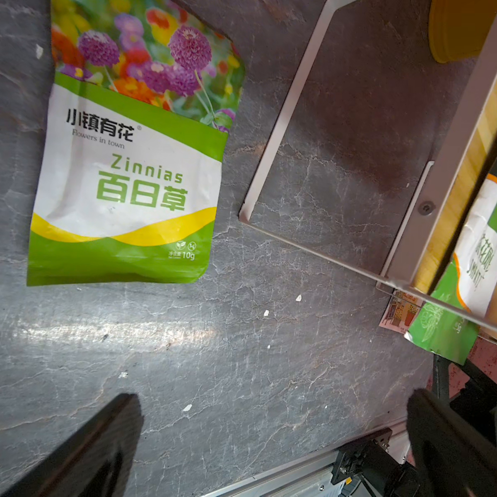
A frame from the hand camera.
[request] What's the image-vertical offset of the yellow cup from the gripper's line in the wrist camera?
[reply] up 0.158 m
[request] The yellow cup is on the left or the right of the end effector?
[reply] right
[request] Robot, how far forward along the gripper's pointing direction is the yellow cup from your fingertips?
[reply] 0.344 m
